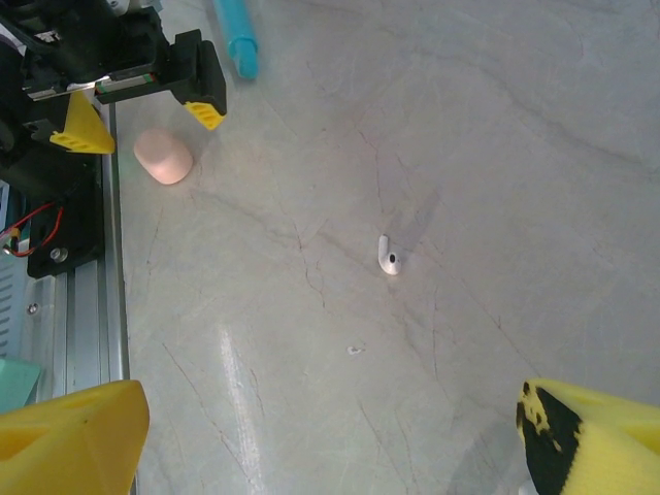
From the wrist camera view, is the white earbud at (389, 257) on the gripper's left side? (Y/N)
N

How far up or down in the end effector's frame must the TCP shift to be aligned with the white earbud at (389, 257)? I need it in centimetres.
down 5.4 cm

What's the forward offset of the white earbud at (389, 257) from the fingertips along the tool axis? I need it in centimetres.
about 17.6 cm

